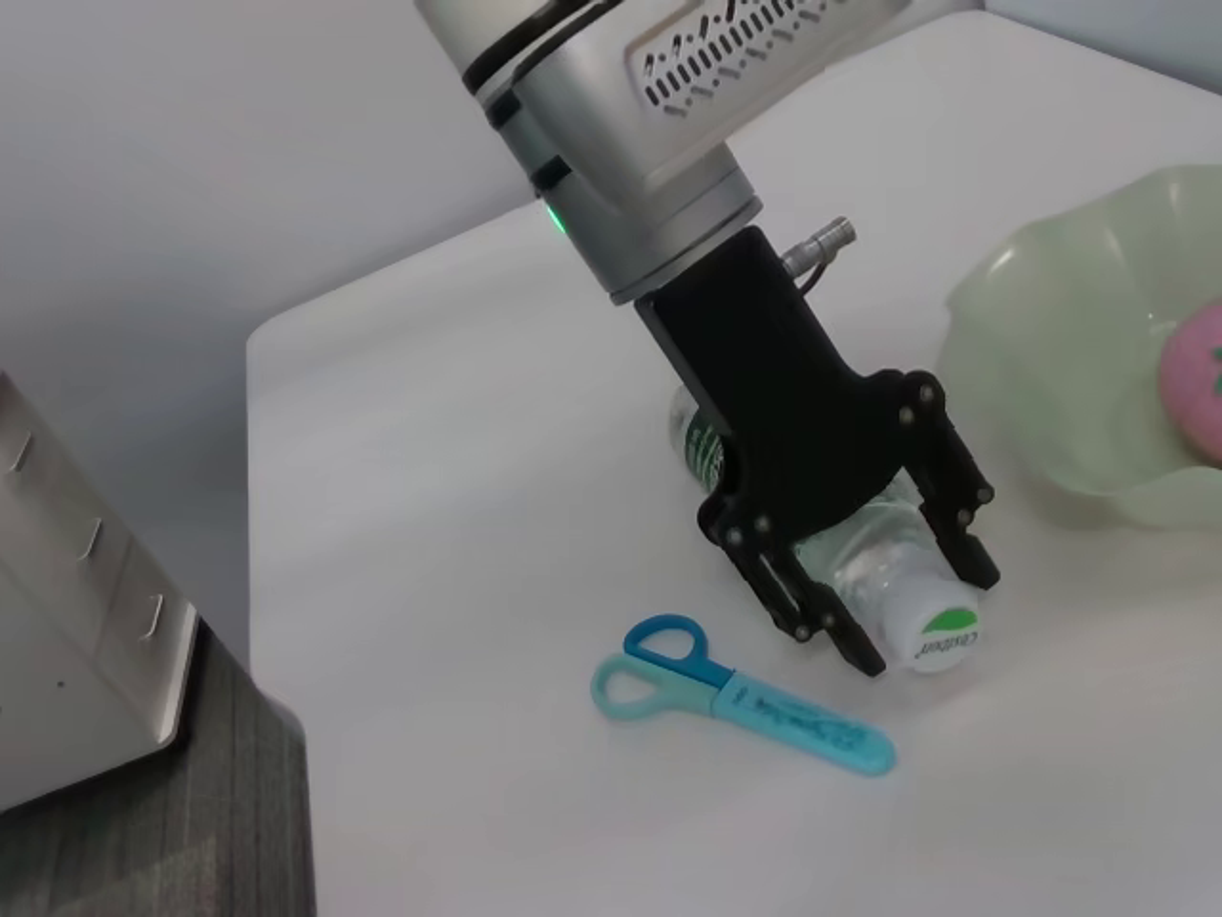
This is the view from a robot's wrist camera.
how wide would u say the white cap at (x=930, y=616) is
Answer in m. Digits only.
0.032
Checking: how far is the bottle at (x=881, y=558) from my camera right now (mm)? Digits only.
394
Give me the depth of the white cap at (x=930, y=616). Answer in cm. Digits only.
37.6
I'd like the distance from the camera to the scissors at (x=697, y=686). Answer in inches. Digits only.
17.0
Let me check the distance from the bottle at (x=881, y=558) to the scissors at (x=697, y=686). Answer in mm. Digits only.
87
